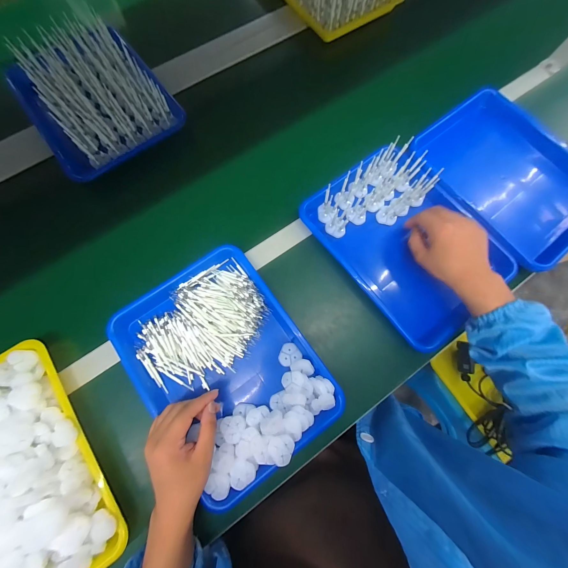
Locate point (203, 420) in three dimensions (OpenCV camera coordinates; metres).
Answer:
(-0.106, 0.179, 0.323)

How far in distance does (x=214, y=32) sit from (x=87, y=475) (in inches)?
39.08

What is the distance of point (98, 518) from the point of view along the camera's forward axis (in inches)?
12.83

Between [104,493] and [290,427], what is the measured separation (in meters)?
0.274

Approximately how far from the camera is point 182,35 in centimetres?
62.5

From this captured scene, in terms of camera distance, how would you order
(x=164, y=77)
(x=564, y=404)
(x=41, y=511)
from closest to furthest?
(x=564, y=404) < (x=41, y=511) < (x=164, y=77)

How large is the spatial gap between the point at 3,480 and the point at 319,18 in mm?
998

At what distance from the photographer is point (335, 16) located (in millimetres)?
560

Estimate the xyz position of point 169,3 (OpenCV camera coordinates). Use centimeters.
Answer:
(-26.8, -65.7, 57.5)

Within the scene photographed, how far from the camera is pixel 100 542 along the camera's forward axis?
31.8cm

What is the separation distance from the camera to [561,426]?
26.6 centimetres

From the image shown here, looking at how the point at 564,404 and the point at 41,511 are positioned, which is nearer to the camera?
the point at 564,404

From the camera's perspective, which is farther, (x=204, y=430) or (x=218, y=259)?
(x=218, y=259)

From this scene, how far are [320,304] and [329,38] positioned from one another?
62.8 cm

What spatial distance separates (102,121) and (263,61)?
427mm

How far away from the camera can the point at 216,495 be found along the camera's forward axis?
0.336 metres

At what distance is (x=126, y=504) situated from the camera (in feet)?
1.178

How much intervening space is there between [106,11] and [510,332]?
1.294m

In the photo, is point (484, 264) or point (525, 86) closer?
point (484, 264)

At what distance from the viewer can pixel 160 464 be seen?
0.949 feet

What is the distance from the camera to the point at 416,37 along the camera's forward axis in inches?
42.88

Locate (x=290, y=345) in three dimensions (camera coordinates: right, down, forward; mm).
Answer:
(10, 102, 407)

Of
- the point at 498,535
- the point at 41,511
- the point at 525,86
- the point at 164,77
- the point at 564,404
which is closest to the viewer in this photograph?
the point at 498,535
